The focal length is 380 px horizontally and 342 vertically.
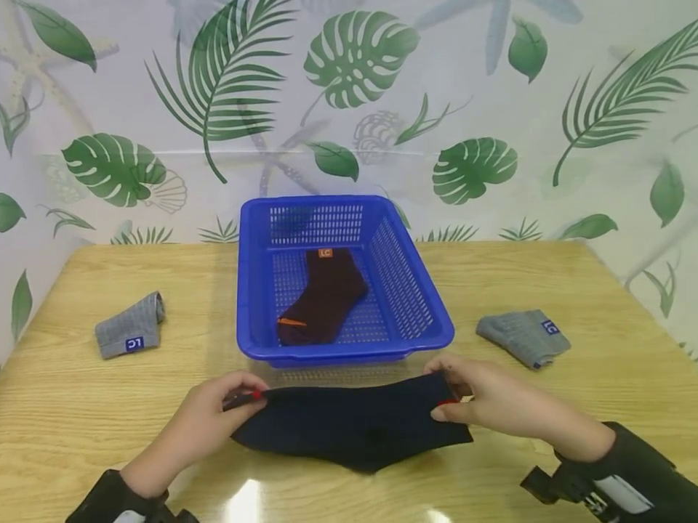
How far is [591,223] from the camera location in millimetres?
796

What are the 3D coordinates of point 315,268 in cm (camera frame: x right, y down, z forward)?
(-6.0, 1.4, 65.6)

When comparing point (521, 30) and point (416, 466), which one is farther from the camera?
point (521, 30)

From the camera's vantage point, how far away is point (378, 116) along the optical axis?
578mm

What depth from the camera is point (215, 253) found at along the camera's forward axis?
2.248 ft

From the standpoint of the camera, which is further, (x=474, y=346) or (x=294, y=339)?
(x=474, y=346)

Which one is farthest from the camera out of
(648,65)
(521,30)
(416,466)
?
(648,65)

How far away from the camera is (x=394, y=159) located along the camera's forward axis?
2.113 feet

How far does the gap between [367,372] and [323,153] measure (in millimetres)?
382

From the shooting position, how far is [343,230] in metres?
0.71

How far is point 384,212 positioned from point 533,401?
42.8 centimetres

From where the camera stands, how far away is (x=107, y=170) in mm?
557

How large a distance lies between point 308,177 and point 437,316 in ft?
1.10

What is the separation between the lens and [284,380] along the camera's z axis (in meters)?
0.50

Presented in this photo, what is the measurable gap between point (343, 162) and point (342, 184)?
4.7 centimetres

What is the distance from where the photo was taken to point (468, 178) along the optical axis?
2.238 feet

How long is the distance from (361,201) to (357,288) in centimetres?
17.6

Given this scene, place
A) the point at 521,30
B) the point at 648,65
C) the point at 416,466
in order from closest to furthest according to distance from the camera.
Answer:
the point at 416,466, the point at 521,30, the point at 648,65

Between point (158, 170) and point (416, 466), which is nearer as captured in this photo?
point (416, 466)

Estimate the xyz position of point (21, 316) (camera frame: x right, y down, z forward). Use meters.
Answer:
(-0.477, 0.089, 0.499)

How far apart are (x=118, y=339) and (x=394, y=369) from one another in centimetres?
39.2

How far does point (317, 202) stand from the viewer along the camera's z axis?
680 mm

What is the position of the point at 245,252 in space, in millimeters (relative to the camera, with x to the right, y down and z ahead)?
(-156, -15, 554)
